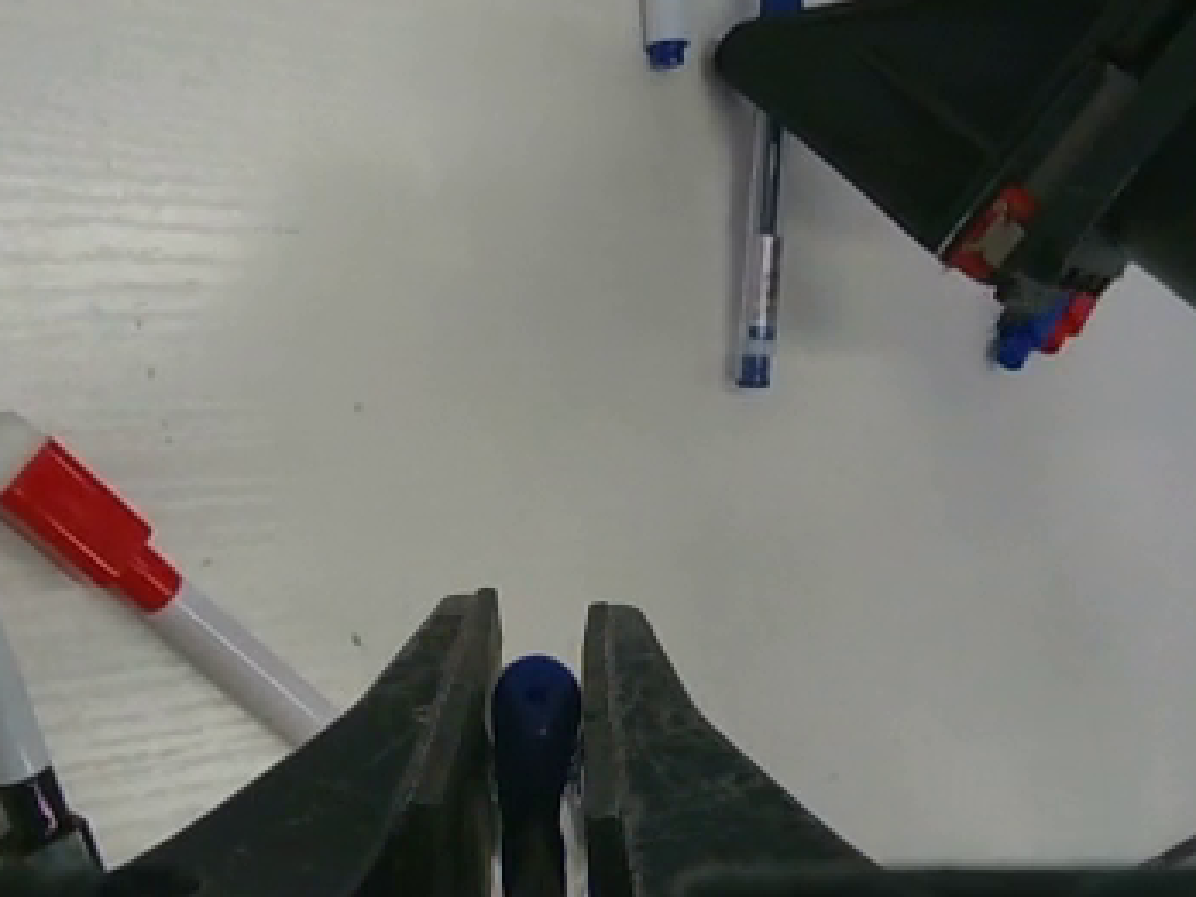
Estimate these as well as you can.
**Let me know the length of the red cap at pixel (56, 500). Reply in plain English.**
Approximately 1.3in.

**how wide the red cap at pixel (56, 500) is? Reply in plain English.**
Best guess: 0.5in.

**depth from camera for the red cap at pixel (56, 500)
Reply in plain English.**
I'd estimate 8.3in.

